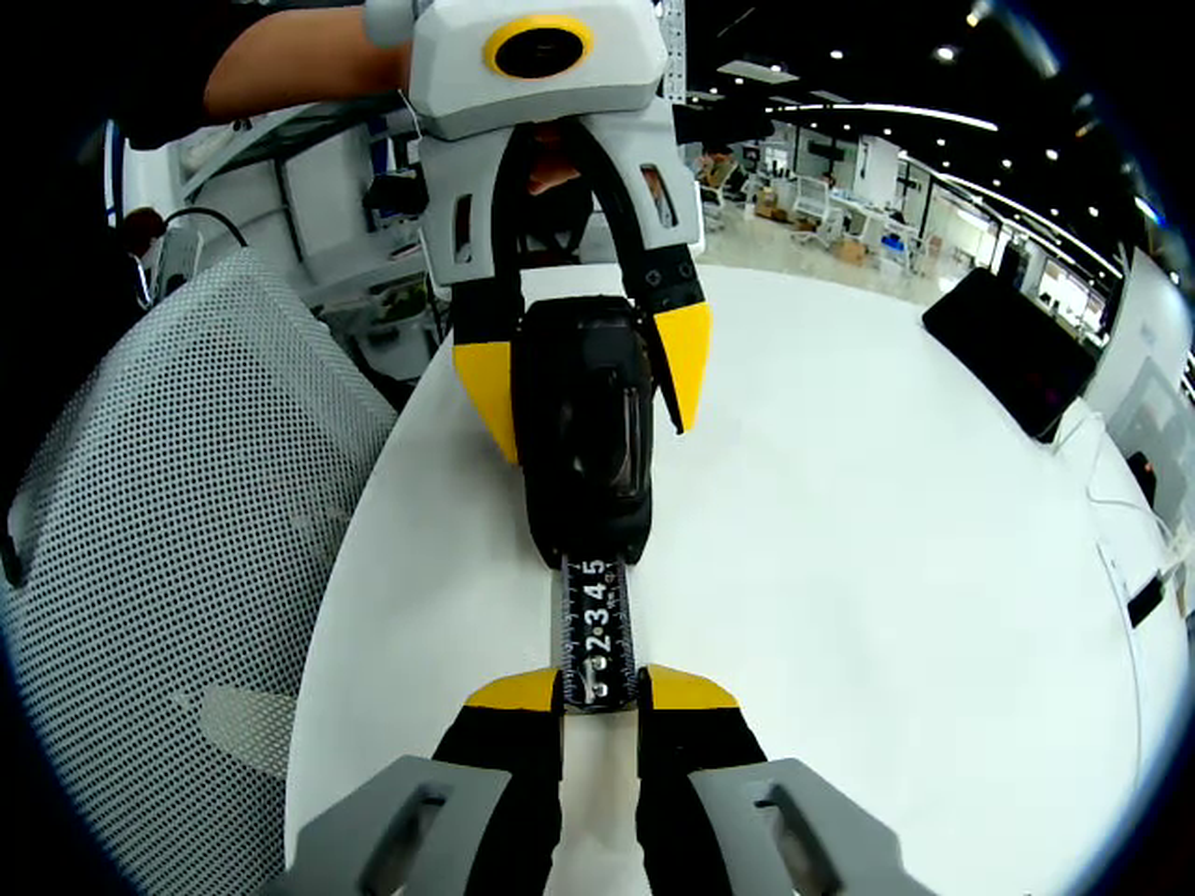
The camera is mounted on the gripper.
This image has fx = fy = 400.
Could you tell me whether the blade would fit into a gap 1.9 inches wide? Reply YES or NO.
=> YES.
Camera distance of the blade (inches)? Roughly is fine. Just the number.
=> 5
